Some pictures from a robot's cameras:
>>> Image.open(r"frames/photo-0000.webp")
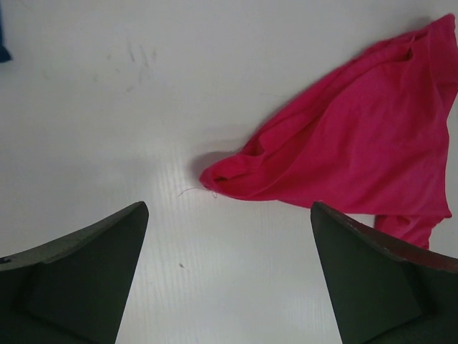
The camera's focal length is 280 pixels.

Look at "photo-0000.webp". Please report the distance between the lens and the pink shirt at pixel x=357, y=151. 15.4 inches
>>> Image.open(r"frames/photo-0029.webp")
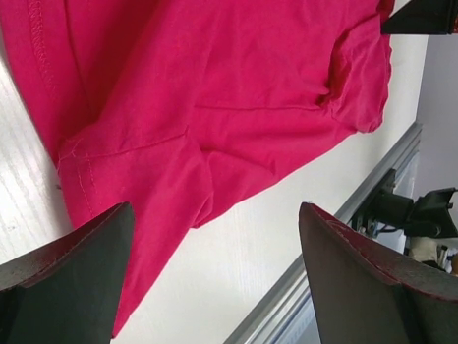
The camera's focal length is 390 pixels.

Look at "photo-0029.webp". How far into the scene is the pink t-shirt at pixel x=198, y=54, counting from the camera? 9.8 inches
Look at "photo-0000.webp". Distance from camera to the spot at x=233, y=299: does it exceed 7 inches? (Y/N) Y
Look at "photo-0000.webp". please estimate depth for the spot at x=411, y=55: 15.8 inches
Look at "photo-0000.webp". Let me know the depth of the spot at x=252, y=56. 12.0 inches
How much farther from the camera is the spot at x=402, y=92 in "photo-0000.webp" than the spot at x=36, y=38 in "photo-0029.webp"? 9.5 inches
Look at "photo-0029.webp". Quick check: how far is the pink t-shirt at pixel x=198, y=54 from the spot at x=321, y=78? 9.1 inches
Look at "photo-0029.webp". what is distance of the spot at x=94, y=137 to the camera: 8.1 inches
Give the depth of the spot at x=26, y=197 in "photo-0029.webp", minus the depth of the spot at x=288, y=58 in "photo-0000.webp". -4.7 inches
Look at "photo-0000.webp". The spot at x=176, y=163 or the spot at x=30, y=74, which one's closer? The spot at x=30, y=74
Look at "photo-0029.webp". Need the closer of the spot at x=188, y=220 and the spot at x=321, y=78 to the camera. The spot at x=188, y=220
